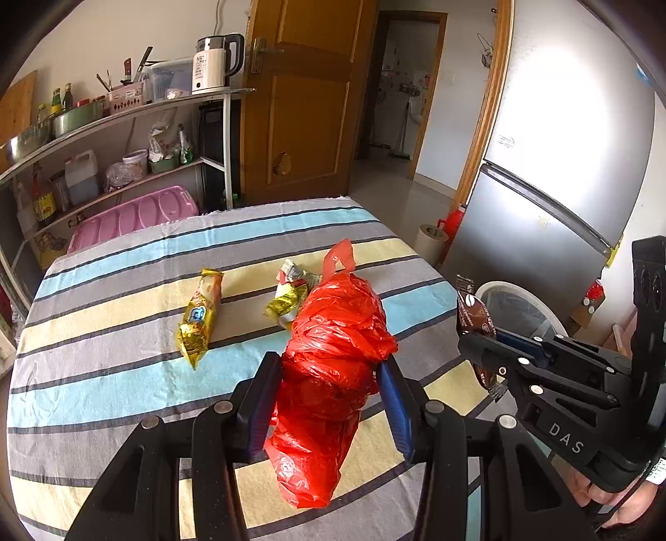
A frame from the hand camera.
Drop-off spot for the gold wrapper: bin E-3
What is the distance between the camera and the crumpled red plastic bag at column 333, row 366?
9.9 cm, roughly.
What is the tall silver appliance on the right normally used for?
Keeping food cold
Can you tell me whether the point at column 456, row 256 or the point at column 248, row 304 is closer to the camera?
The closer one is the point at column 248, row 304.
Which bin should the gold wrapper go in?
Bin E-3
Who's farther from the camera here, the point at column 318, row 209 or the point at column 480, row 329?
The farther one is the point at column 318, row 209.
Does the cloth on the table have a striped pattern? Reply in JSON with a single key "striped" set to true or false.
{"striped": true}
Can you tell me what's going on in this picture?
A black two-fingered gripper is positioned around a crumpled red plastic bag on a cloth-covered table, with shiny wrappers nearby and shelves, a wooden door and a fridge behind.
